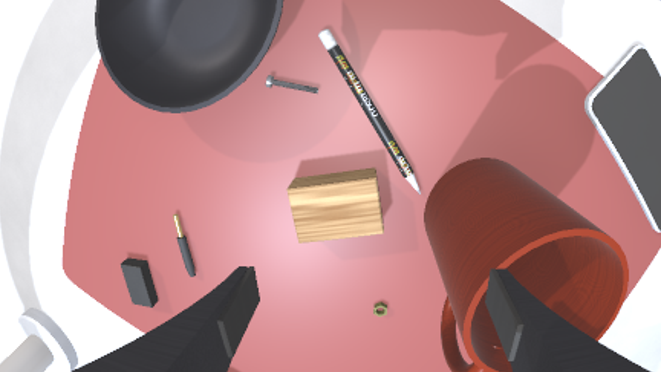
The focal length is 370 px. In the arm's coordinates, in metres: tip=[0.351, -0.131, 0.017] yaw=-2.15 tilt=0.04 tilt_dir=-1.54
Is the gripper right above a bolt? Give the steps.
Bolt: pixel (289, 84)
Where the gripper would land: (370, 188)
Offset right in the picture ≈ -0.049 m
Offset up in the picture ≈ 0.059 m
Picture right, in the arm's axes = (cos(yaw), sin(yaw)) = (cos(-2.15), sin(-2.15)) = (-0.547, -0.837)
Picture up, in the arm's axes = (-sin(yaw), cos(yaw)) = (0.837, -0.547)
Move = offset right × picture right + offset up × picture up = -0.049 × (-0.547, -0.837) + 0.059 × (0.837, -0.547) = (0.076, 0.009) m
Target = tip + move = (0.351, -0.131) + (0.076, 0.009) = (0.427, -0.122) m
Distance to move = √(0.076² + 0.009²) = 0.077 m
Lined up (within 0.02 m)? 0.077 ≥ 0.02, so no
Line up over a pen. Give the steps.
Pen: pixel (367, 106)
Where the gripper would land: (370, 188)
Offset right in the picture ≈ -0.001 m
Offset up in the picture ≈ 0.046 m
Picture right, in the arm's axes = (cos(yaw), sin(yaw)) = (cos(-2.15), sin(-2.15)) = (-0.547, -0.837)
Picture up, in the arm's axes = (-sin(yaw), cos(yaw)) = (0.837, -0.547)
Move = offset right × picture right + offset up × picture up = -0.001 × (-0.547, -0.837) + 0.046 × (0.837, -0.547) = (0.039, -0.024) m
Target = tip + move = (0.351, -0.131) + (0.039, -0.024) = (0.390, -0.155) m
Distance to move = √(0.039² + (-0.024)²) = 0.046 m
Lined up before the move (within 0.02 m)? 0.046 ≥ 0.02, so no
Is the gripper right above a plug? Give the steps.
Plug: pixel (184, 248)
Where the gripper would land: (370, 188)
Offset right in the picture ≈ -0.137 m
Offset up in the picture ≈ -0.055 m
Picture right, in the arm's axes = (cos(yaw), sin(yaw)) = (cos(-2.15), sin(-2.15)) = (-0.547, -0.837)
Picture up, in the arm's axes = (-sin(yaw), cos(yaw)) = (0.837, -0.547)
Move = offset right × picture right + offset up × picture up = -0.137 × (-0.547, -0.837) + (-0.055) × (0.837, -0.547) = (0.029, 0.145) m
Target = tip + move = (0.351, -0.131) + (0.029, 0.145) = (0.380, 0.014) m
Distance to move = √(0.029² + 0.145²) = 0.148 m
Lined up (within 0.02 m)? 0.148 ≥ 0.02, so no
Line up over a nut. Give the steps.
Nut: pixel (380, 313)
Where the gripper would land: (370, 188)
Offset right in the picture ≈ 0.006 m
Offset up in the picture ≈ -0.106 m
Picture right, in the arm's axes = (cos(yaw), sin(yaw)) = (cos(-2.15), sin(-2.15)) = (-0.547, -0.837)
Picture up, in the arm's axes = (-sin(yaw), cos(yaw)) = (0.837, -0.547)
Move = offset right × picture right + offset up × picture up = 0.006 × (-0.547, -0.837) + (-0.106) × (0.837, -0.547) = (-0.092, 0.053) m
Target = tip + move = (0.351, -0.131) + (-0.092, 0.053) = (0.259, -0.078) m
Distance to move = √((-0.092)² + 0.053²) = 0.106 m
Lined up before the move (within 0.02 m)? 0.106 ≥ 0.02, so no
